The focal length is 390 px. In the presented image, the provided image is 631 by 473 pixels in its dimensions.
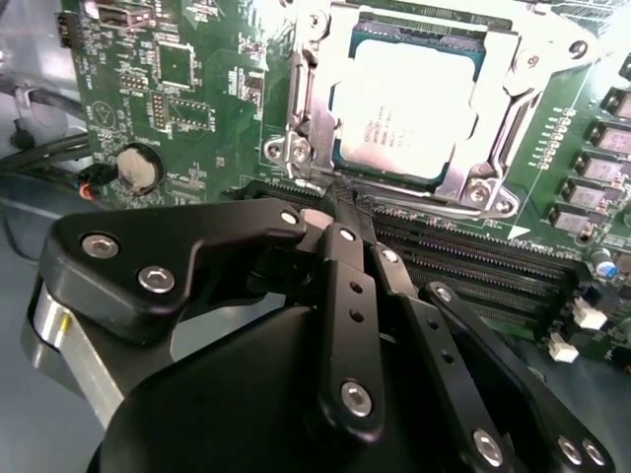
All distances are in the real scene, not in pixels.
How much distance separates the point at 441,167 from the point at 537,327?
87mm

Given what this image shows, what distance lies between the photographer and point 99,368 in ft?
0.211

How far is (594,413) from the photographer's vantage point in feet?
0.503

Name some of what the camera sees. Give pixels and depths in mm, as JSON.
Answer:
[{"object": "thin silver cpu cover", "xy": [499, 118], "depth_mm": 129}, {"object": "flat silver-grey cpu", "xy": [410, 102], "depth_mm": 132}]

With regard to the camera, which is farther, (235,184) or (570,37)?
(235,184)

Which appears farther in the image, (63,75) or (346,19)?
(63,75)

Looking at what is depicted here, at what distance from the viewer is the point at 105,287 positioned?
2.58 inches

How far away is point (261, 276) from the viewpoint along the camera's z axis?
107 mm

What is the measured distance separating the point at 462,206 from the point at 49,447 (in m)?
0.163

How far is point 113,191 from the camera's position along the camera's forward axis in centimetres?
20.3

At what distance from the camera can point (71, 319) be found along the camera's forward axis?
6.9 cm

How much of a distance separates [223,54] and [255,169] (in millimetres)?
47

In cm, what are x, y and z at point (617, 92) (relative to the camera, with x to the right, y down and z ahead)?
(9.4, -4.4, 12.0)

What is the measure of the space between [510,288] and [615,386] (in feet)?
0.203

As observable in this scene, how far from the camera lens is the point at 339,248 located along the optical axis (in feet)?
0.354

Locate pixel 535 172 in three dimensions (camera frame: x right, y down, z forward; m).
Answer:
(0.080, -0.022, 0.140)

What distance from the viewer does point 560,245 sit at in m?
0.151

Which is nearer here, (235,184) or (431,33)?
(431,33)
